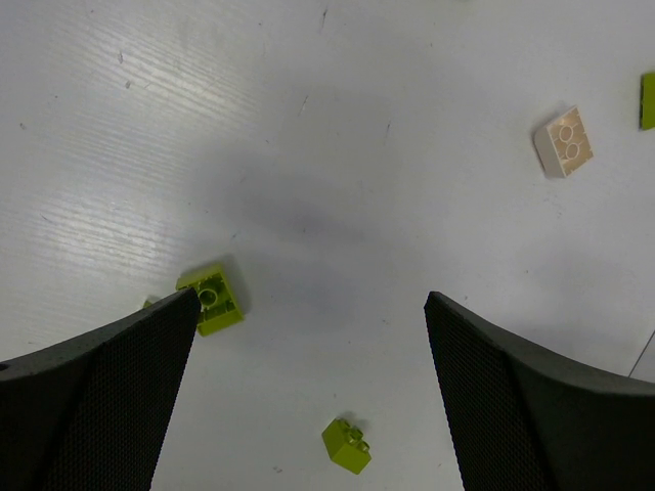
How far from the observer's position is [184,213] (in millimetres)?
271

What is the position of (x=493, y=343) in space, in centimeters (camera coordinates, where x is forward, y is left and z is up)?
(9.4, -4.0, -2.2)

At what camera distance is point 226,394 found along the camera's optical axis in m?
0.315

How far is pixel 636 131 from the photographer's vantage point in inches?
13.80

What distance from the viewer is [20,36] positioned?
224 mm

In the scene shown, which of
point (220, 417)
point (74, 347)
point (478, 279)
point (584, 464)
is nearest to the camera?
point (584, 464)

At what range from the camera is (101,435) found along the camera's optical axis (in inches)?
3.43

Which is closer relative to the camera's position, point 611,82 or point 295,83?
point 295,83

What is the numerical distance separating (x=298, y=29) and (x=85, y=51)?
129 mm

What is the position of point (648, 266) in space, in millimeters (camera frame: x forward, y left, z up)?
(398, -324, -18)

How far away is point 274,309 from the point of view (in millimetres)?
306

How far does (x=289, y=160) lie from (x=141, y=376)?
0.658ft

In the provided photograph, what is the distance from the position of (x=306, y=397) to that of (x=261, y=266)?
0.122m

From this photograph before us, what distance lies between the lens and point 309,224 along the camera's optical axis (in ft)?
0.971

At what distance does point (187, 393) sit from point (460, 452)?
0.248m

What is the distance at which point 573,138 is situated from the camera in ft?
1.022

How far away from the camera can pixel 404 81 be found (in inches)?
11.25

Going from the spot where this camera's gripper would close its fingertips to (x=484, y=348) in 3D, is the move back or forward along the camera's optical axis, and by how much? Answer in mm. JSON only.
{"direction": "back", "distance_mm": 55}

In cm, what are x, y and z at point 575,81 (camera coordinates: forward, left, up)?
(32.1, -20.3, 13.5)

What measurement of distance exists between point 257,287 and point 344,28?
0.191 metres

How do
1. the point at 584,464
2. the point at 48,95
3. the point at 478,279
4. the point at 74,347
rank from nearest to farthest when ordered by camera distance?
the point at 584,464, the point at 74,347, the point at 48,95, the point at 478,279

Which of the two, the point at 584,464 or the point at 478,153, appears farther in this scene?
the point at 478,153

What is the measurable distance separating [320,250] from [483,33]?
7.87 inches

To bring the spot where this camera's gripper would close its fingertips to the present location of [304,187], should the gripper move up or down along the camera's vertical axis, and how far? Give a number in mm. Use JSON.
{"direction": "up", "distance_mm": 61}

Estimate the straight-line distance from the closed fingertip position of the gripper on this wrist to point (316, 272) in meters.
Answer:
0.158

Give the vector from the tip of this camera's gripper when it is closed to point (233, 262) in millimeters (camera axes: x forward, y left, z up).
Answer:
(140, 60, 7)

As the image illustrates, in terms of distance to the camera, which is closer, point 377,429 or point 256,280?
point 256,280
